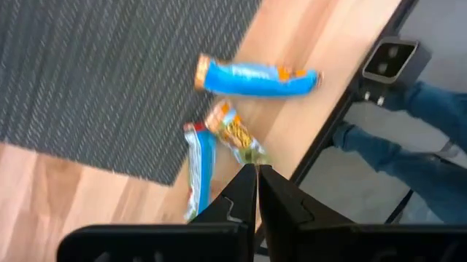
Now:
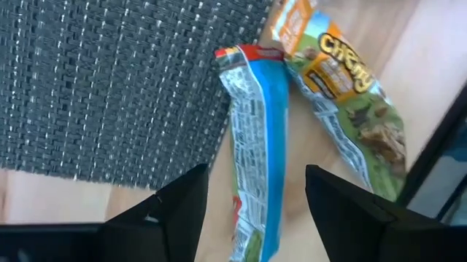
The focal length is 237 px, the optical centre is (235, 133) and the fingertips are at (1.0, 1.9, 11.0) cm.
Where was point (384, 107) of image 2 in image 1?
[258, 154]
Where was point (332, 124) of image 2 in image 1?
[238, 158]
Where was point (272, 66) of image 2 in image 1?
[206, 133]
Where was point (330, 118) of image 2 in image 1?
[237, 155]
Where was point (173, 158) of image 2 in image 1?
[160, 166]
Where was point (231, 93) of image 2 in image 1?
[189, 143]
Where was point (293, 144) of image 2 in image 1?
[220, 165]
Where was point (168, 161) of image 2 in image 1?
[158, 167]
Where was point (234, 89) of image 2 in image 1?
[189, 143]
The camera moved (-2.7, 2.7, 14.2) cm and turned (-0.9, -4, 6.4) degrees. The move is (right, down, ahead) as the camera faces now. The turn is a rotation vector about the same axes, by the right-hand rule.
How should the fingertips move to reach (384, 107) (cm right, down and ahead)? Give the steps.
In image 1: (258, 154)
Lens distortion: small
Corrected for the turn = (258, 154) rotated by (0.9, 4, -6.4) degrees = (277, 147)
Shift in x = 277 − 384 = -107 px
Pixels from centre = 277 − 235 = 42 px
Depth = (focal length × move right − pixels from centre × move ahead) ÷ shift = (237 × (-2.7) − 42 × 14.2) ÷ (-107) = (-639.9 − 596.4) ÷ (-107) = -1236.3 ÷ (-107) = 11.6 cm
Right of the camera = (x − centre x) × depth ÷ focal length = (384 − 235) × 11.6 ÷ 237 = 7.3 cm
Down from the camera = (y − centre y) × depth ÷ focal length = (107 − 133) × 11.6 ÷ 237 = -1.3 cm
From the fingertips = (right, down, depth) − fingertips = (7.3, -1.3, 11.6) − (1.0, 1.9, 11.0) = (6.3, -3.2, 0.6) cm
If I closed now, would that point be between the fingertips? no
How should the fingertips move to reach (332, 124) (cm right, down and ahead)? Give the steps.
In image 1: (238, 158)
Lens distortion: small
Corrected for the turn = (238, 158) rotated by (0.9, 4, -6.4) degrees = (257, 153)
Shift in x = 257 − 332 = -75 px
Pixels from centre = 257 − 235 = 22 px
Depth = (focal length × move right − pixels from centre × move ahead) ÷ shift = (237 × (-2.7) − 22 × 14.2) ÷ (-75) = (-639.9 − 312.4) ÷ (-75) = -952.3 ÷ (-75) = 12.7 cm
Right of the camera = (x − centre x) × depth ÷ focal length = (332 − 235) × 12.7 ÷ 237 = 5.2 cm
Down from the camera = (y − centre y) × depth ÷ focal length = (124 − 133) × 12.7 ÷ 237 = -0.5 cm
From the fingertips = (right, down, depth) − fingertips = (5.2, -0.5, 12.7) − (1.0, 1.9, 11.0) = (4.2, -2.4, 1.7) cm
If I closed now, would that point be between the fingertips? no
